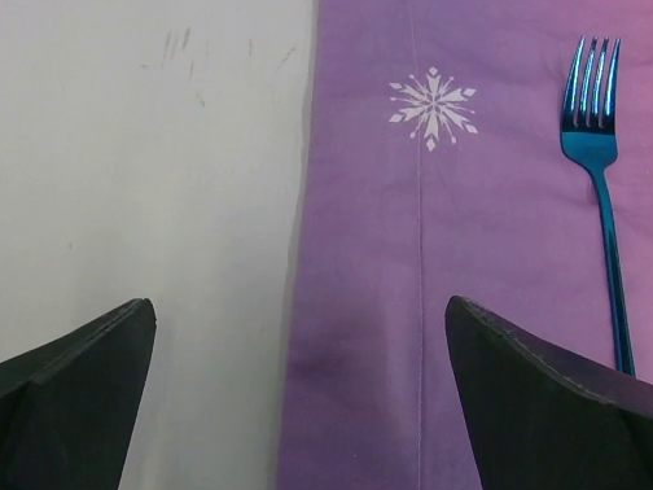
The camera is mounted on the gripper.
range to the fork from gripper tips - 16.9cm
